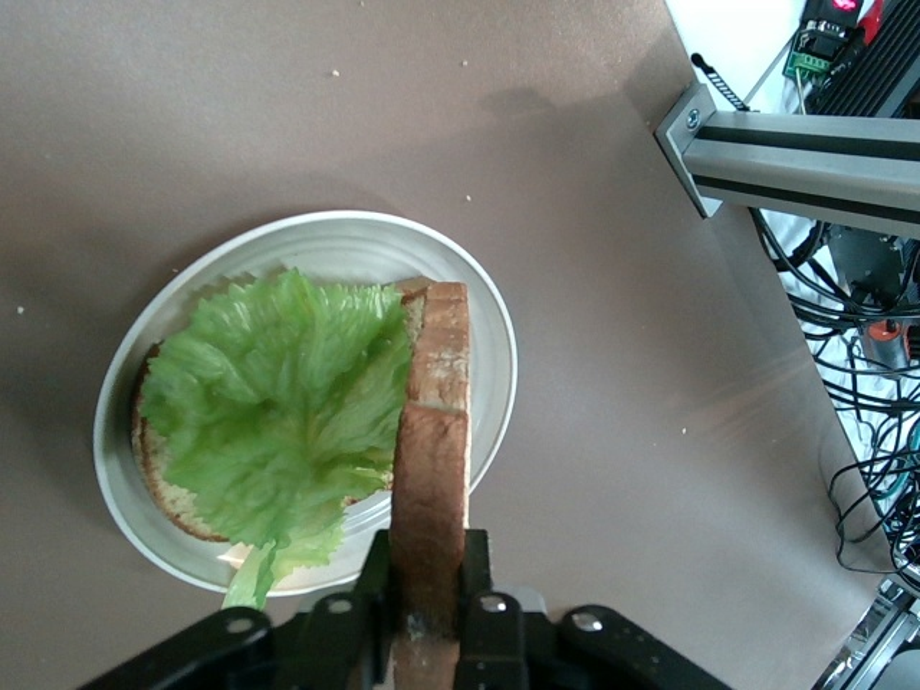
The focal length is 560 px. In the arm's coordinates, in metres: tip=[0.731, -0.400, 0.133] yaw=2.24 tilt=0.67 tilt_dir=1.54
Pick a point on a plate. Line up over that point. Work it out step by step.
Plate: at (334, 245)
Where the gripper would land: (342, 434)
Offset right in the image ~ 0.024 m
Offset up in the image ~ 0.059 m
Image right, in the arm's axes = (cos(yaw), sin(yaw)) = (cos(2.24), sin(2.24)) = (-0.620, 0.784)
Image up, in the arm's axes = (-sin(yaw), cos(yaw)) = (-0.784, -0.620)
Move = offset right * image right + offset up * image up = 0.024 * (-0.620, 0.784) + 0.059 * (-0.784, -0.620) = (-0.061, -0.018) m
Goal = tip + move = (0.731, -0.400) + (-0.061, -0.018) = (0.670, -0.418) m
Length of the move = sqrt((-0.061)**2 + (-0.018)**2) = 0.064 m
Already lined up (within 0.02 m)? 0.064 >= 0.02, so no
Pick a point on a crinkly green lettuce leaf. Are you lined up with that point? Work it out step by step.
Crinkly green lettuce leaf: at (276, 396)
Where the gripper would land: (342, 434)
Offset right in the image ~ -0.018 m
Offset up in the image ~ 0.013 m
Image right, in the arm's axes = (cos(yaw), sin(yaw)) = (cos(2.24), sin(2.24)) = (-0.620, 0.784)
Image up, in the arm's axes = (-sin(yaw), cos(yaw)) = (-0.784, -0.620)
Move = offset right * image right + offset up * image up = -0.018 * (-0.620, 0.784) + 0.013 * (-0.784, -0.620) = (0.001, -0.022) m
Goal = tip + move = (0.731, -0.400) + (0.001, -0.022) = (0.732, -0.422) m
Length of the move = sqrt(0.001**2 + (-0.022)**2) = 0.022 m
Lined up (within 0.02 m)? 0.022 >= 0.02, so no
